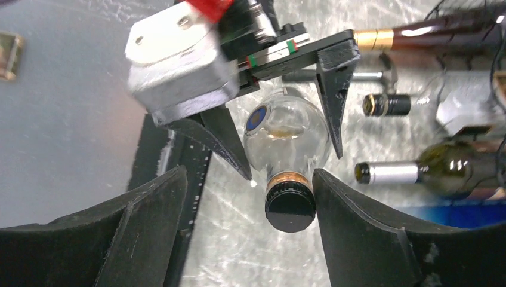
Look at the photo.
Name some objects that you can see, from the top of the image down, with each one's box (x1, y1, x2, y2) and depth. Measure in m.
- brown glass bottle: [354, 3, 506, 54]; 0.323 m
- small clear bottle: [362, 74, 446, 119]; 0.351 m
- green wine bottle: [354, 142, 506, 200]; 0.304 m
- blue plastic object: [397, 201, 506, 228]; 0.358 m

